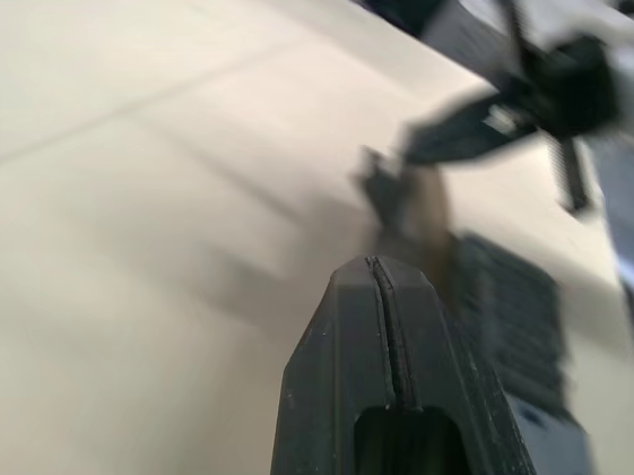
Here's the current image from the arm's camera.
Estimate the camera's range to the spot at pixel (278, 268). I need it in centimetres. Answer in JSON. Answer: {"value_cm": 24.1}
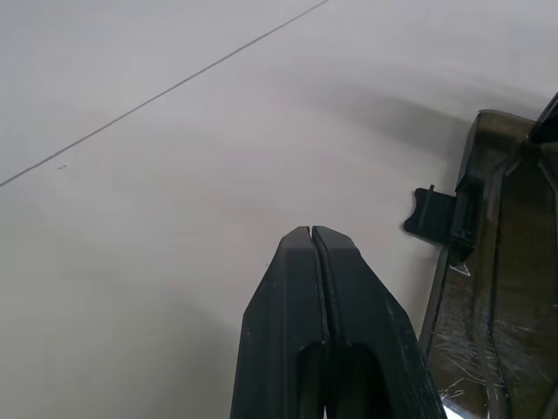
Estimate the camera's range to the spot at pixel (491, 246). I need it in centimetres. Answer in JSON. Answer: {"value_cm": 16.5}
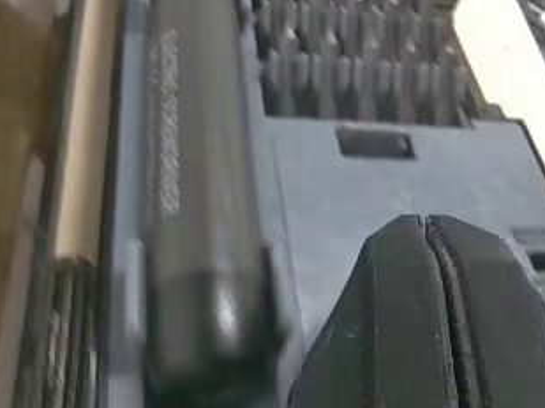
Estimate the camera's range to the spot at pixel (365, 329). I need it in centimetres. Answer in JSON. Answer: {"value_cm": 6.9}
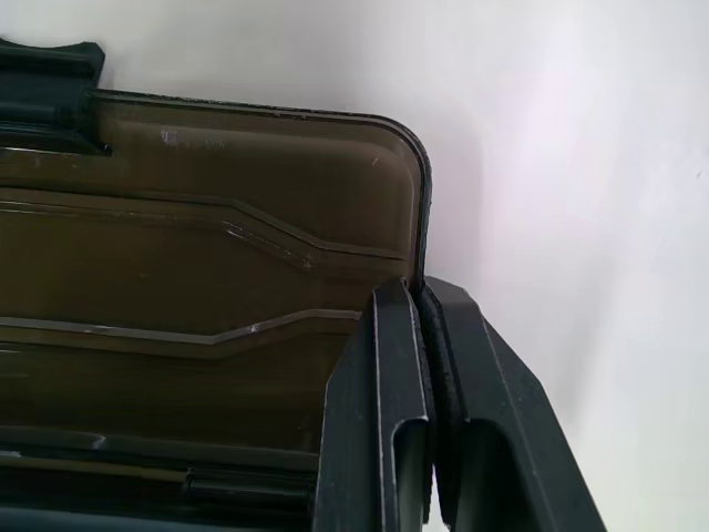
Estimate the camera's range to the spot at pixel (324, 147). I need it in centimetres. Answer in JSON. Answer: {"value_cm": 9.8}
